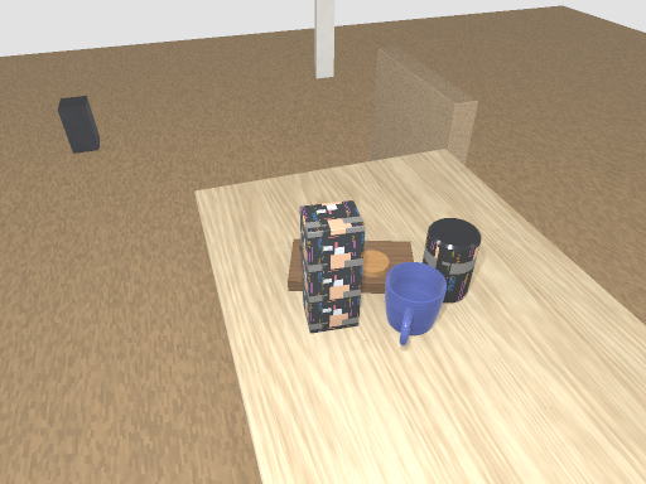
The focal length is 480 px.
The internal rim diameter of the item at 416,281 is 3.0 inches.
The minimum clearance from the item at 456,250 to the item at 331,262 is 4.4 inches.
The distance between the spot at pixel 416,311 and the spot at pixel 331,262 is 5.3 inches.
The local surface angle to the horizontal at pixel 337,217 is 0°.
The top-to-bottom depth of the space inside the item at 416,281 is 2.6 inches.
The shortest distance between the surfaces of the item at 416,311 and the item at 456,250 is 0.3 inches.
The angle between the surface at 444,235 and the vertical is 89°.
